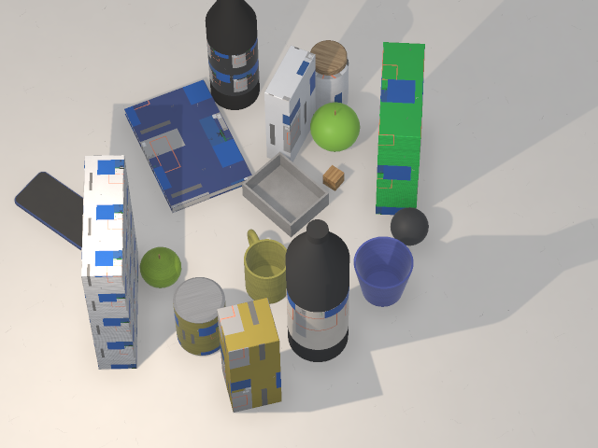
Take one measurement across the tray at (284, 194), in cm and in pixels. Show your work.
Physical size ≈ 8.9 cm
Endpoints: (266, 216), (304, 172)
Size in pixels = √((304 − 266)² + (216 − 172)²) = 58 px
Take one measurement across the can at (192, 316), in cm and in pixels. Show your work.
Physical size ≈ 6.0 cm
Endpoints: (175, 316), (217, 316)
Size in pixels = 217 − 175 = 42 px
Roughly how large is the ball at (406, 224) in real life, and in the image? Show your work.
Physical size ≈ 5.5 cm
Endpoints: (392, 217), (426, 234)
Size in pixels = √((426 − 392)² + (234 − 217)²) = 38 px
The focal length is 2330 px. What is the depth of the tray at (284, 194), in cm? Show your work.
Depth = focal length × physical size ÷ size in pixels = 2330 × 8.9 ÷ 58 = 357.5 cm
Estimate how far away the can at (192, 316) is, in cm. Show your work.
Depth = focal length × physical size ÷ size in pixels = 2330 × 6.0 ÷ 42 = 332.9 cm
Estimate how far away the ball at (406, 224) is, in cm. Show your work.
Depth = focal length × physical size ÷ size in pixels = 2330 × 5.5 ÷ 38 = 337.2 cm
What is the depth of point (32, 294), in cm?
341.7
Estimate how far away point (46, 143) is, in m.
3.548
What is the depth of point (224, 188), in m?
3.488
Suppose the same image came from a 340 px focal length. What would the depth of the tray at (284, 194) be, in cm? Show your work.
Depth = focal length × physical size ÷ size in pixels = 340 × 8.9 ÷ 58 = 52.2 cm
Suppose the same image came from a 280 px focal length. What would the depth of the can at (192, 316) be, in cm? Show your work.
Depth = focal length × physical size ÷ size in pixels = 280 × 6.0 ÷ 42 = 40.0 cm
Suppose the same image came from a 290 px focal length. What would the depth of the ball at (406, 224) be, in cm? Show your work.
Depth = focal length × physical size ÷ size in pixels = 290 × 5.5 ÷ 38 = 42.0 cm
